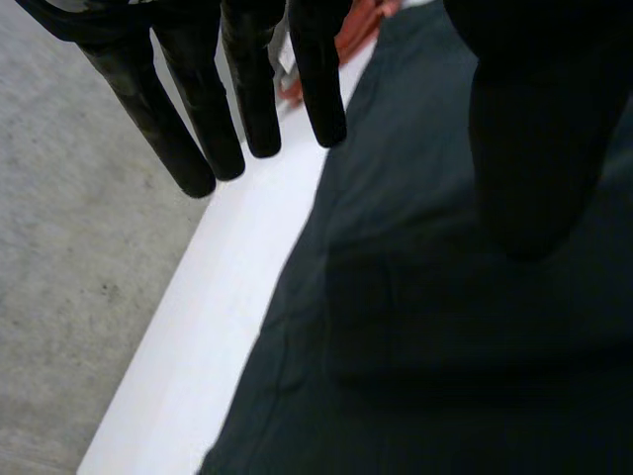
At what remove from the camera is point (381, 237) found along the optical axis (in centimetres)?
19.7

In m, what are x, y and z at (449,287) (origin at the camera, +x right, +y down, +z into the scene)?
(0.052, 0.018, 0.154)

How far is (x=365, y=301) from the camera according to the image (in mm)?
185

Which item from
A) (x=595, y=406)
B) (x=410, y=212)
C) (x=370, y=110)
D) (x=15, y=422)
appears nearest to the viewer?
(x=595, y=406)

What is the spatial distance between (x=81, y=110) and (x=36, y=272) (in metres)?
0.260

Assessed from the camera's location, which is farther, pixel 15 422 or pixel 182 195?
pixel 182 195

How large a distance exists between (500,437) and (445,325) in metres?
0.042

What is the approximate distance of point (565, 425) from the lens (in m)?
0.103

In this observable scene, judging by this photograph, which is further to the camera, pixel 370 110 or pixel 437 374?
pixel 370 110

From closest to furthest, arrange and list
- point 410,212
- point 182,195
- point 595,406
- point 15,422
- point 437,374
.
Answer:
1. point 595,406
2. point 437,374
3. point 410,212
4. point 15,422
5. point 182,195

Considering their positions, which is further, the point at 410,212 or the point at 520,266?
the point at 410,212

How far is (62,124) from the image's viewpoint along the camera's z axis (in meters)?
0.557

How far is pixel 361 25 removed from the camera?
51.3cm

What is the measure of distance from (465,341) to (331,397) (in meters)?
0.066

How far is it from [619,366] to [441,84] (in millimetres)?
178

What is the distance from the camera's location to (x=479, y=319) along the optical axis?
137 mm

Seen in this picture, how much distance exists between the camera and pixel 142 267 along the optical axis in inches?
23.01

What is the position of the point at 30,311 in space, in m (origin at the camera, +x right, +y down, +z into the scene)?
(-0.342, 0.084, 0.458)

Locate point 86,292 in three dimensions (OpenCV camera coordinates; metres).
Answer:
(-0.307, 0.069, 0.512)

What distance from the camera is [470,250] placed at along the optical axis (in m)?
0.154

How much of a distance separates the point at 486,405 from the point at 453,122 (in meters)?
0.141

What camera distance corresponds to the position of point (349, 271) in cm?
20.4

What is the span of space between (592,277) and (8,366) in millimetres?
540
